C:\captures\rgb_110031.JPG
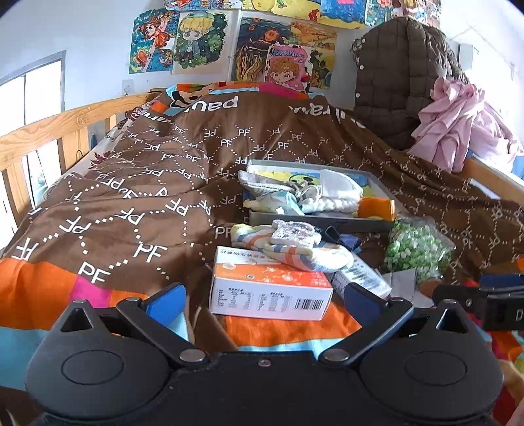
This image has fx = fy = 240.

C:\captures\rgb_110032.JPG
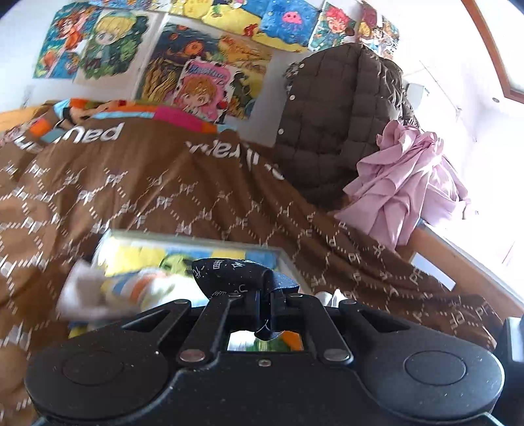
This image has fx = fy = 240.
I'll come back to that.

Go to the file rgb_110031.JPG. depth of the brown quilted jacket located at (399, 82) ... 77.0cm
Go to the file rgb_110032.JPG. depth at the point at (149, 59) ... 76.6cm
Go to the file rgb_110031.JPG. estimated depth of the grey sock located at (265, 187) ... 43.9cm
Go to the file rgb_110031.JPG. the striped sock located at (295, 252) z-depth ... 28.1cm
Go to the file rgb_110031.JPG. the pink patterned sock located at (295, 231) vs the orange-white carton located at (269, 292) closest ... The orange-white carton
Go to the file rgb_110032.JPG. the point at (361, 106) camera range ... 69.6cm
